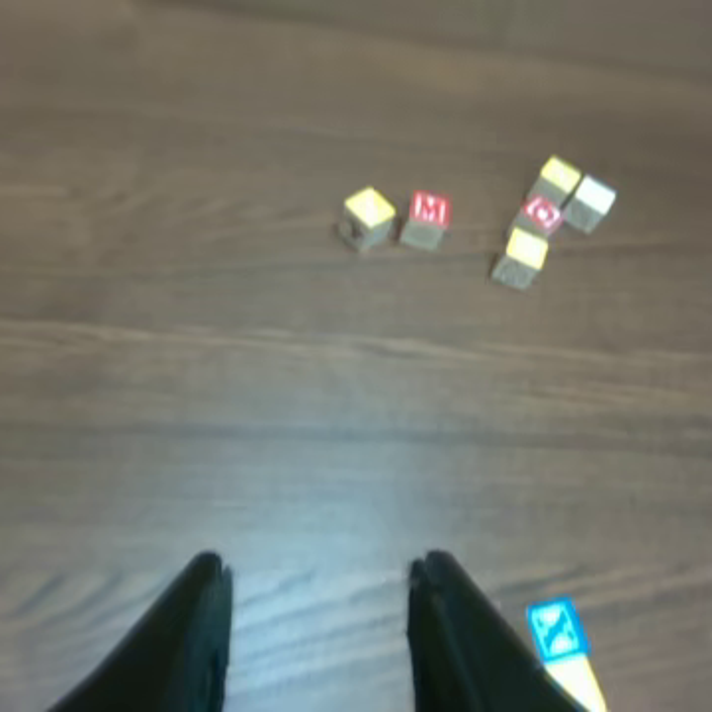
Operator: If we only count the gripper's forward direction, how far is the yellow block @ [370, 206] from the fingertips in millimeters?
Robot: Around 421 mm
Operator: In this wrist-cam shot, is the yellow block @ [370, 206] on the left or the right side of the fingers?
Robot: Right
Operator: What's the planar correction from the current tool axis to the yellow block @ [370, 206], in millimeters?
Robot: Right: 43 mm and down: 41 mm
